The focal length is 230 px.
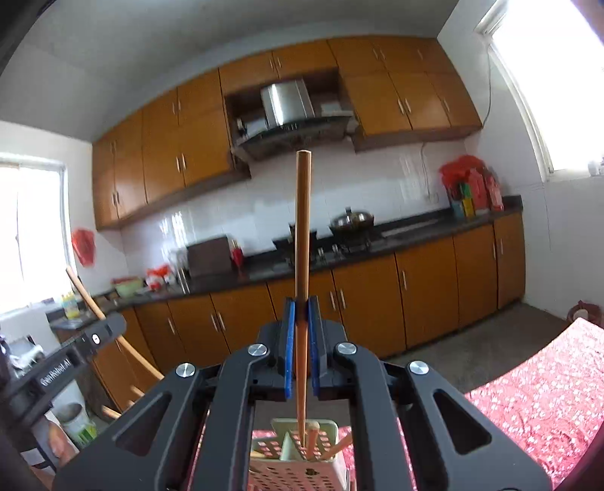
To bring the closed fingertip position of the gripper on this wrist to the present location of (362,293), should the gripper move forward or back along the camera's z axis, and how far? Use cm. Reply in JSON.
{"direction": "forward", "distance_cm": 116.2}

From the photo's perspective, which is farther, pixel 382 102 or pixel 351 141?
pixel 351 141

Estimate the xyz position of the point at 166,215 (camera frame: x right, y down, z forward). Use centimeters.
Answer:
(-129.9, -29.0, 197.0)

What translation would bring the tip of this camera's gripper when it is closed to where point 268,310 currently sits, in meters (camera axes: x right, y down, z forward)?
(-0.196, 0.350, 1.213)

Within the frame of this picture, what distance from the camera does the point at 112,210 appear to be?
160.8 centimetres

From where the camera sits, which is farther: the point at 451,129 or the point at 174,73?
the point at 174,73

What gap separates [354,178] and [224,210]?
1.117 meters

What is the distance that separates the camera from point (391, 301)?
128.4 centimetres

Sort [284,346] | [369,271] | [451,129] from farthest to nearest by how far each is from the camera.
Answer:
[451,129]
[369,271]
[284,346]

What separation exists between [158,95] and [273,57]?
119.2 cm

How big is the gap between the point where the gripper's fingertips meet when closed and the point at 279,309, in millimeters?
1262

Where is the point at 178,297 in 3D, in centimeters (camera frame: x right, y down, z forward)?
(-82.8, 34.9, 138.7)

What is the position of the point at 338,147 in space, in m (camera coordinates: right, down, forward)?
(0.307, -0.810, 1.785)

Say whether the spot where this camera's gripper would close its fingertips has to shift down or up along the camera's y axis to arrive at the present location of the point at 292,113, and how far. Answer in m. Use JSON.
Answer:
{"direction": "up", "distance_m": 0.988}

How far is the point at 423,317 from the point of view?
1.279 meters

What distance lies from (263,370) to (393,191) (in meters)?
1.929

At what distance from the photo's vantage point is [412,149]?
1.729 m

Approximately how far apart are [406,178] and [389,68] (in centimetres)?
93.6

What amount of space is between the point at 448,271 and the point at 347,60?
1.685 meters

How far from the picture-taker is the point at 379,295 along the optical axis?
50.63 inches

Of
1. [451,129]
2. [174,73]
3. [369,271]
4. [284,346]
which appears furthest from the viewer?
[174,73]

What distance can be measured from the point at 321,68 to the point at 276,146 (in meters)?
0.720

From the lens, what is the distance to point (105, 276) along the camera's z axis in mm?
1678

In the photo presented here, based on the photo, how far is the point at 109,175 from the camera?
157.8 cm

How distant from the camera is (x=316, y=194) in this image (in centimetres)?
182.8

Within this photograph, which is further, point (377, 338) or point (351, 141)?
point (351, 141)

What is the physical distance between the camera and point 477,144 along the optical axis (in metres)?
1.473
